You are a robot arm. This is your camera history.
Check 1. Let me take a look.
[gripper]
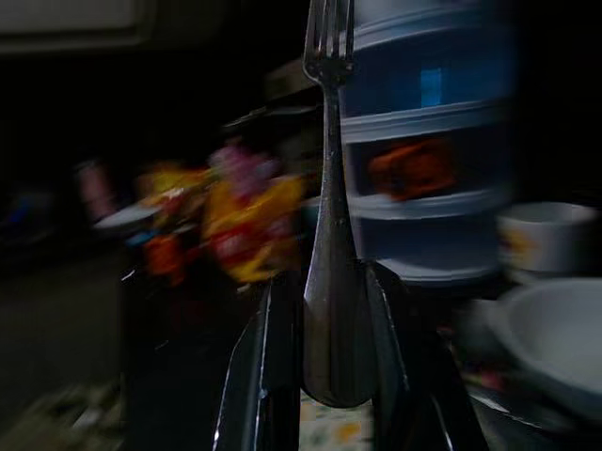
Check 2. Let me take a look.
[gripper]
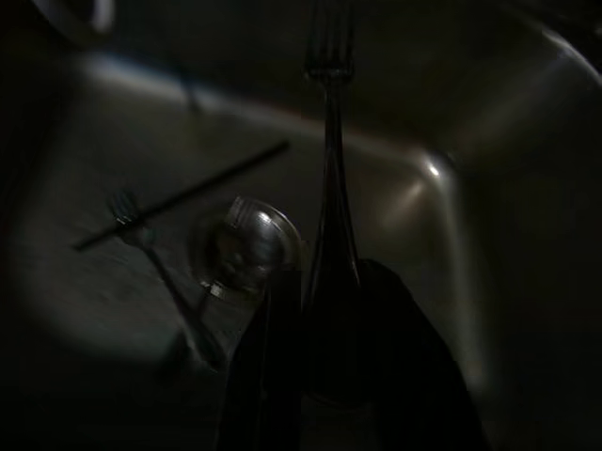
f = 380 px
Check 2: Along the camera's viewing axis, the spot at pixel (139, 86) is 0.379 m out.
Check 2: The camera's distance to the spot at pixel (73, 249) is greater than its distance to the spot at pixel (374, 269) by 0.213 m.
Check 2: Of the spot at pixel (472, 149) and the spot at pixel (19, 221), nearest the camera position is the spot at pixel (19, 221).
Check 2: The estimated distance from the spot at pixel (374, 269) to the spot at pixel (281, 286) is 0.025 m.
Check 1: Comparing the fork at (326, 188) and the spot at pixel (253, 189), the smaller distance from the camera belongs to the fork at (326, 188).
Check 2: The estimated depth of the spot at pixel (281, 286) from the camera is 0.093 m.
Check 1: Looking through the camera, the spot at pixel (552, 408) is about 0.269 m away.
